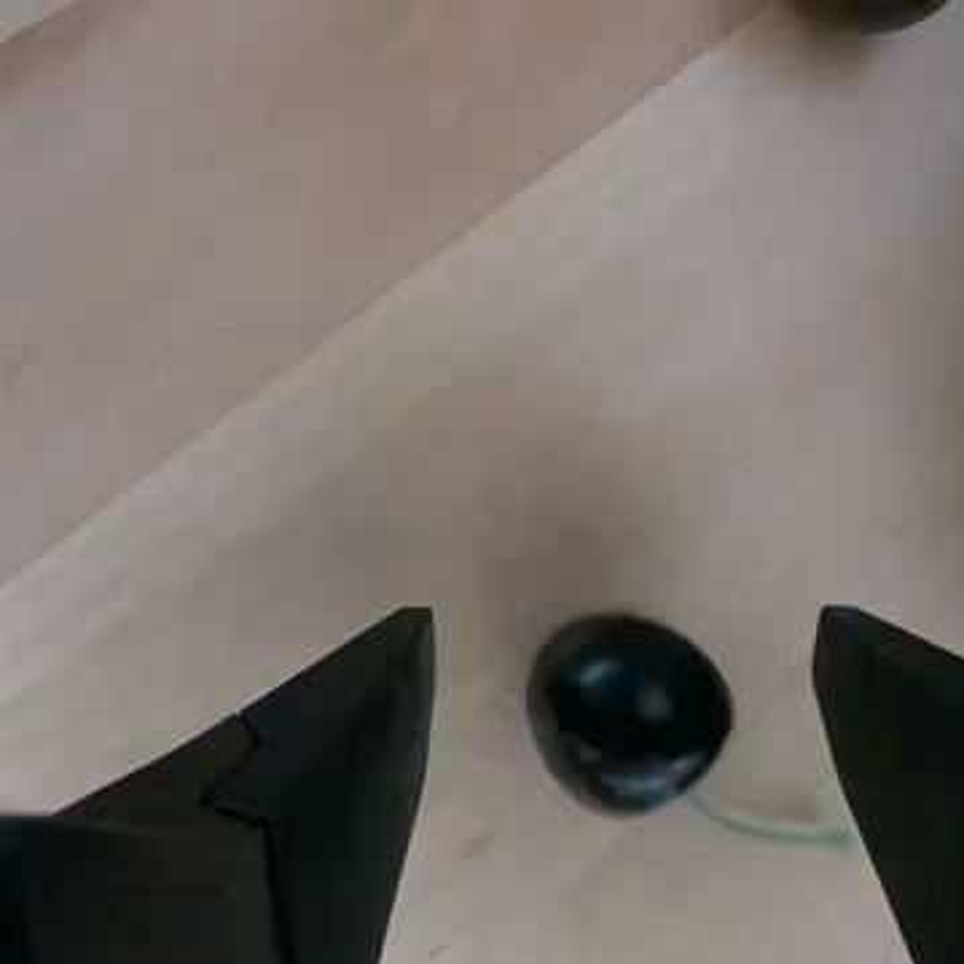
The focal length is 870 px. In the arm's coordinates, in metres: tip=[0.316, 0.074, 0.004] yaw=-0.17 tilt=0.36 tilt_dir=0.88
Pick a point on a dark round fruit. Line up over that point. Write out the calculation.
Dark round fruit: pixel (629, 712)
Going straight down, the gripper lands at: (602, 643)
Offset right in the picture: about 0.002 m
Offset up in the picture: about -0.008 m
Picture right, in the arm's axes = (cos(yaw), sin(yaw)) = (cos(-0.17), sin(-0.17)) = (0.986, -0.169)
Picture up, in the arm's axes = (-sin(yaw), cos(yaw)) = (0.169, 0.986)
Move = offset right * picture right + offset up * picture up = 0.002 * (0.986, -0.169) + (-0.008) * (0.169, 0.986) = (0.001, -0.008) m
New position = tip + move = (0.316, 0.074) + (0.001, -0.008) = (0.317, 0.066) m
Length of the move = sqrt(0.001^2 + (-0.008)^2) = 0.008 m
Lined up to begin with (within 0.02 m)? 0.008 < 0.02, so yes
